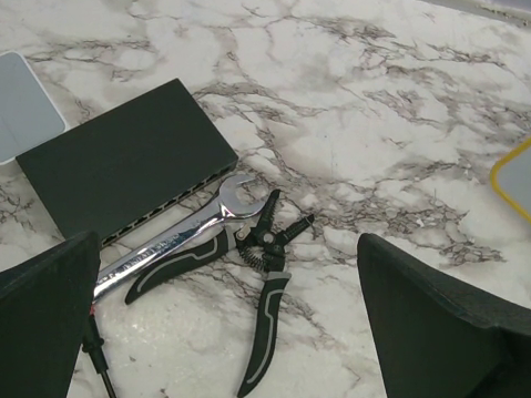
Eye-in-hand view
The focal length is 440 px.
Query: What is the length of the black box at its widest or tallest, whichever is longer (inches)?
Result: 6.1 inches
